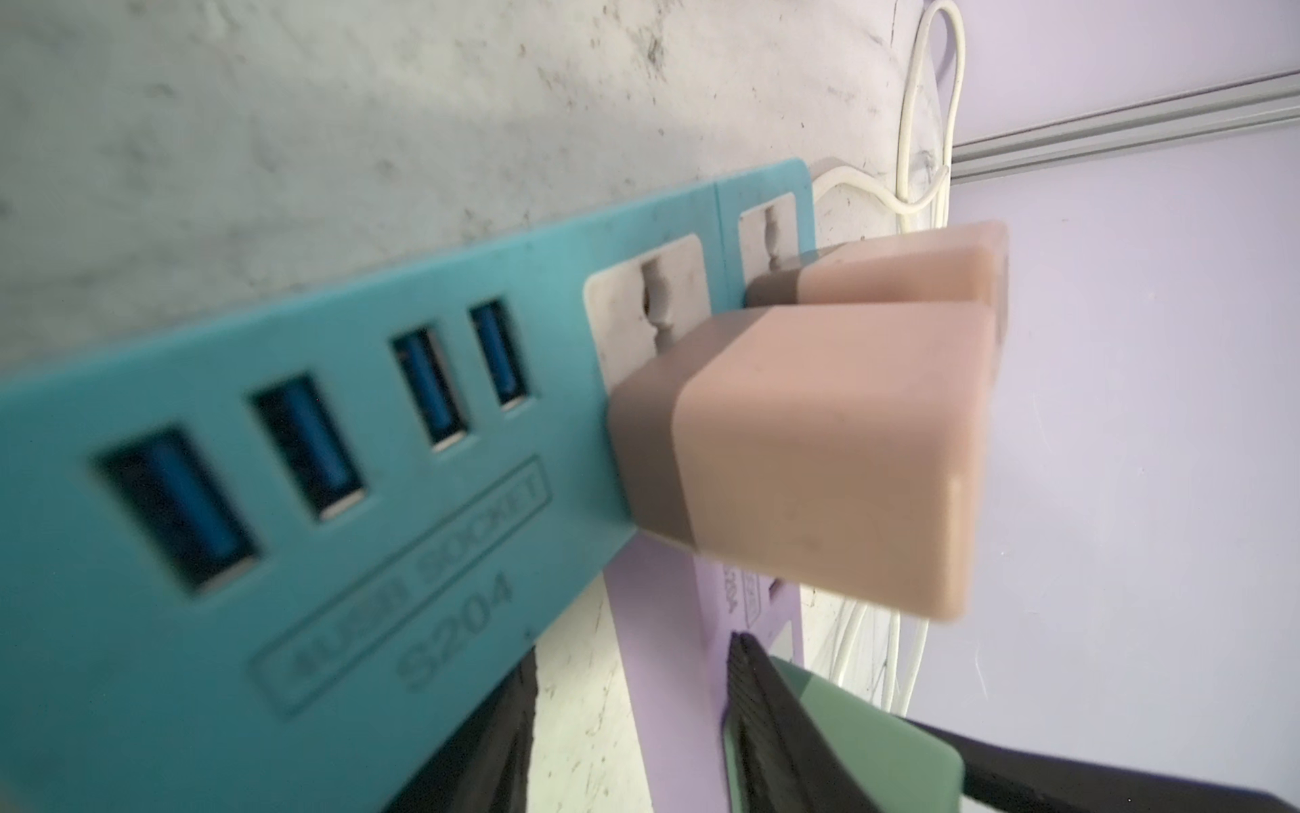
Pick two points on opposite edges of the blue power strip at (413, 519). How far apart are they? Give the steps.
Real span: about 4.8 cm
Opposite edges: (349, 284), (466, 713)
Span in the image = sqrt((466 - 349)^2 + (713 - 284)^2) = 445 px
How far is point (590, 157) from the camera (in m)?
0.11
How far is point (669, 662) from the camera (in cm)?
11.2
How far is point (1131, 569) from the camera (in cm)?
44.0
